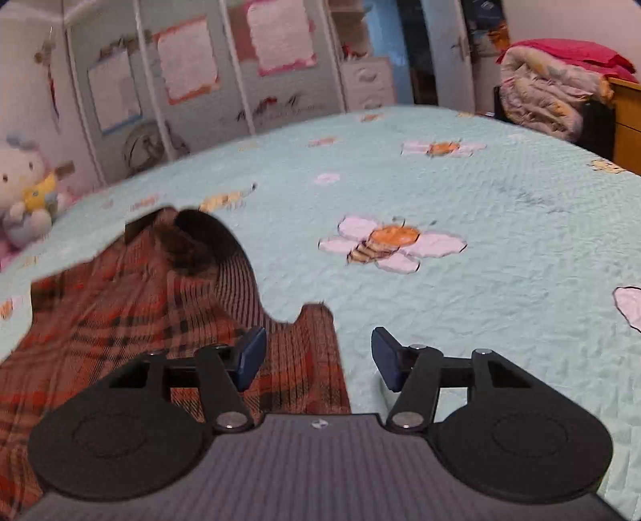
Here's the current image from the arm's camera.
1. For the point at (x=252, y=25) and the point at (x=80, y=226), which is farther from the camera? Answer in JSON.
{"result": "point at (x=252, y=25)"}
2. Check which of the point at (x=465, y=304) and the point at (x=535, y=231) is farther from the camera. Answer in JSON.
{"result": "point at (x=535, y=231)"}
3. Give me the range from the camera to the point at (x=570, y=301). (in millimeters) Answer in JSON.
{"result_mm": 172}
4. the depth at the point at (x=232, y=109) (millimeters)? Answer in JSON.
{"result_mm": 1888}
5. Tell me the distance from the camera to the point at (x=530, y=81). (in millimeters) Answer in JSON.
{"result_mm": 905}
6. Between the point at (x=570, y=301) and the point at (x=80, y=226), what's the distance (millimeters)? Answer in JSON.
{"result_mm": 1120}
